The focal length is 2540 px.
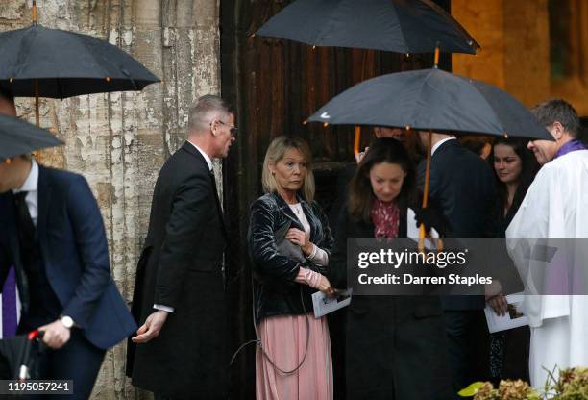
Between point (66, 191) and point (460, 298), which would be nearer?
point (66, 191)

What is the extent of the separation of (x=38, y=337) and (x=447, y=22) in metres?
4.57

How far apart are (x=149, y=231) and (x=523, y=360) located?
8.56ft

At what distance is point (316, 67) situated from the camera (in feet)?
53.8

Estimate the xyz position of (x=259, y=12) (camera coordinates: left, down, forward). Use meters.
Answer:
(0.22, -1.18, 16.09)

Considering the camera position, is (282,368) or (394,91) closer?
(394,91)

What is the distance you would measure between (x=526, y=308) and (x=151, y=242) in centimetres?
212

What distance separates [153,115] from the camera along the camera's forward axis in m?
15.3

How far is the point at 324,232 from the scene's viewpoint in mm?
15078

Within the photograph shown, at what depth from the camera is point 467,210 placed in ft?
47.5

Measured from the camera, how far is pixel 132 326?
1128cm

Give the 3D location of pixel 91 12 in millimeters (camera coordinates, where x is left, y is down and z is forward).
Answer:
(1203, -1118, 15125)

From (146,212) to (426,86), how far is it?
389 cm

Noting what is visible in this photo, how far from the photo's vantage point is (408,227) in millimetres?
13008

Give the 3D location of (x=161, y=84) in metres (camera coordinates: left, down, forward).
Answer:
(0.80, -0.70, 15.37)

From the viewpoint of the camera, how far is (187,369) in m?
13.9

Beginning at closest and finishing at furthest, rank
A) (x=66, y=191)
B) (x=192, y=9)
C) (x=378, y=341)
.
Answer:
1. (x=66, y=191)
2. (x=378, y=341)
3. (x=192, y=9)

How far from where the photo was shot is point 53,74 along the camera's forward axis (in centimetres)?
1159

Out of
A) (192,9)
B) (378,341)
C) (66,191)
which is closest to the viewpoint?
(66,191)

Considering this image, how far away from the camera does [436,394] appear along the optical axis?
12828 mm

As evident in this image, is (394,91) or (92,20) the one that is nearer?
(394,91)

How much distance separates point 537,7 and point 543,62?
0.47 m

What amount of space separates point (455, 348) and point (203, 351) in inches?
63.5
